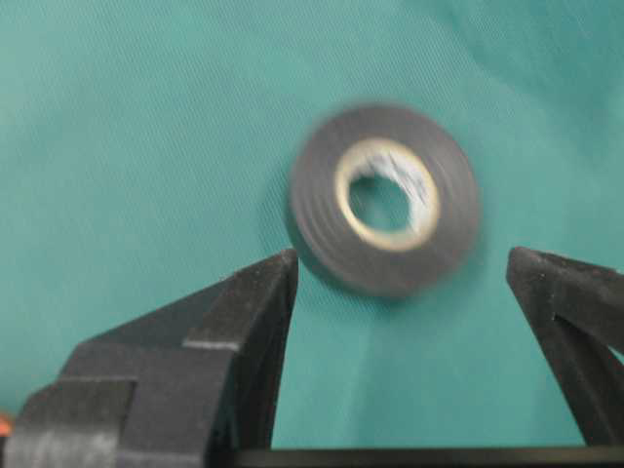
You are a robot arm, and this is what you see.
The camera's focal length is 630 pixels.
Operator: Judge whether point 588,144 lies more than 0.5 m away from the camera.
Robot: no
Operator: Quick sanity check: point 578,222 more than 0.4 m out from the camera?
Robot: no
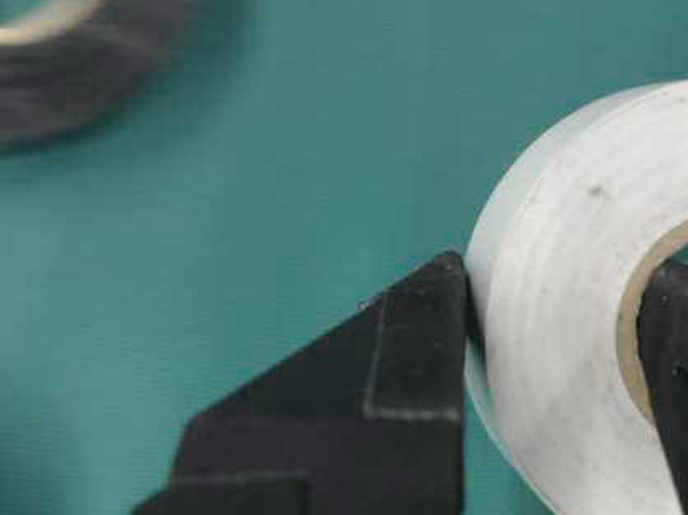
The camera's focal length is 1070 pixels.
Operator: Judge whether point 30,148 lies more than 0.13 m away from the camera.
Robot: yes
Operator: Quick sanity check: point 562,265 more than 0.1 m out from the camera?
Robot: yes
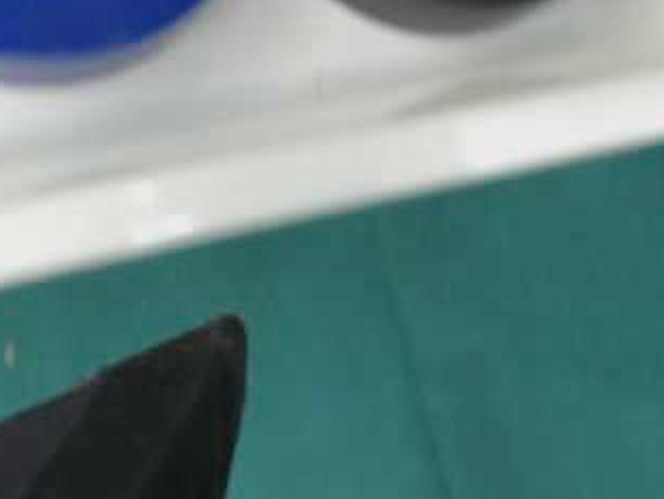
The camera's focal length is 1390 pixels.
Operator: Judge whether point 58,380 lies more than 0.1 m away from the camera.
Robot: yes
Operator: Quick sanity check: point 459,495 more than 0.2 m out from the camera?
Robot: yes
